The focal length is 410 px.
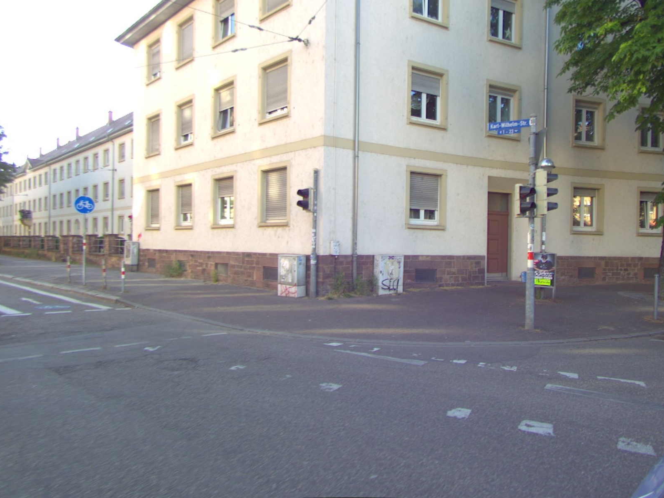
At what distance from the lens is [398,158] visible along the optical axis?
11.8 metres

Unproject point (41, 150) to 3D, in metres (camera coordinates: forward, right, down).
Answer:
(70.60, -48.11, -15.69)

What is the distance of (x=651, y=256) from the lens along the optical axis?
49.0 ft

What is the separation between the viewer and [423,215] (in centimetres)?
1249

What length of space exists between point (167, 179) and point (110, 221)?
79.8ft

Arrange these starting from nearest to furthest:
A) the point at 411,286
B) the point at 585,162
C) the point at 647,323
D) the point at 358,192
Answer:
the point at 647,323 → the point at 358,192 → the point at 411,286 → the point at 585,162

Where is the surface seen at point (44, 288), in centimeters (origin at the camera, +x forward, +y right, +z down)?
(1464, -985, 130)

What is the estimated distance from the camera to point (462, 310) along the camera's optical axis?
9376 millimetres

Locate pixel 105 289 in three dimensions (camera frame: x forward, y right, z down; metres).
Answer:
(13.22, -7.06, 1.20)

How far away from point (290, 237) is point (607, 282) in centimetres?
1135

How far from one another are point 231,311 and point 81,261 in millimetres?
18362

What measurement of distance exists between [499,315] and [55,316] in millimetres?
9358

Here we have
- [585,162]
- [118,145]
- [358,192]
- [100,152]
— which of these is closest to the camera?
[358,192]

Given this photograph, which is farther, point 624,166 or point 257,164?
point 624,166

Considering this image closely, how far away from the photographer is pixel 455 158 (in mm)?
12684

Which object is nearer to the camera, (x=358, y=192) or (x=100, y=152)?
(x=358, y=192)

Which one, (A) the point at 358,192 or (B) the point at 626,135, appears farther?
(B) the point at 626,135

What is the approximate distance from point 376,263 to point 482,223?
420 centimetres

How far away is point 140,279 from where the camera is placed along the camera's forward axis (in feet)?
51.2

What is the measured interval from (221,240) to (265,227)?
2.41 metres

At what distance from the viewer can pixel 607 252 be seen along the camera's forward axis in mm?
14621

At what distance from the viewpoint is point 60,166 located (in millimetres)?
47336

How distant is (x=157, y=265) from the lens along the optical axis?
684 inches
